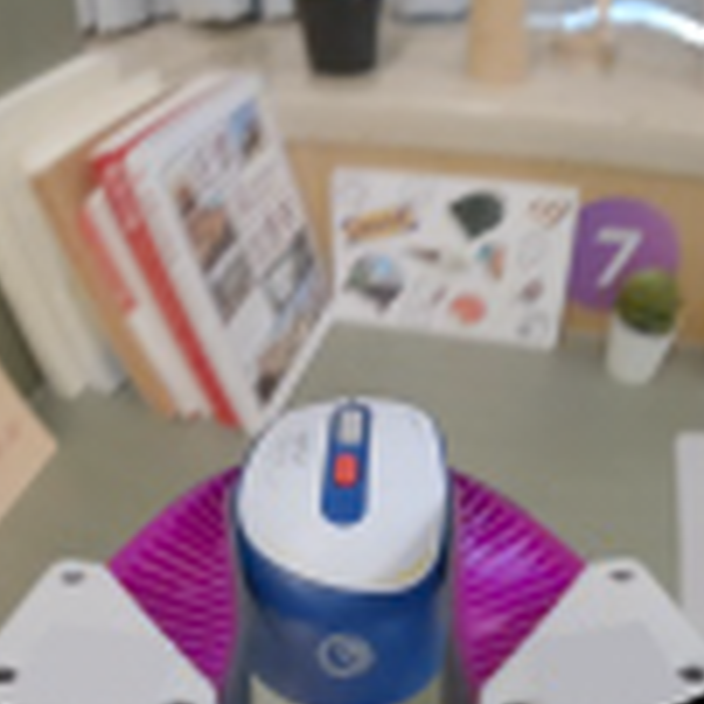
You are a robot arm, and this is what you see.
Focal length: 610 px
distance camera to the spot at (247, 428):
0.479 m
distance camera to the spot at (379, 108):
0.461 m
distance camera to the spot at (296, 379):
0.522 m
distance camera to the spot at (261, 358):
0.470 m
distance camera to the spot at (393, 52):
0.566 m
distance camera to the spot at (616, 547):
0.383 m
